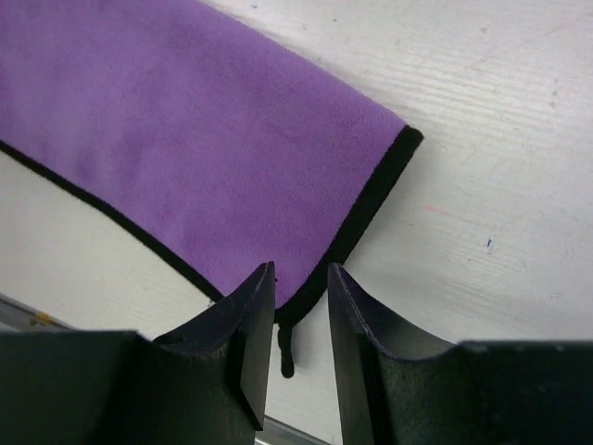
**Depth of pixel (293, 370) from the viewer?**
23 centimetres

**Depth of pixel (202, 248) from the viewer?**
22 centimetres

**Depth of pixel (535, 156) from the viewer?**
18 centimetres

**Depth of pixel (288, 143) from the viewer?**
20 centimetres

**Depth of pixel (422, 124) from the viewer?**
19 centimetres

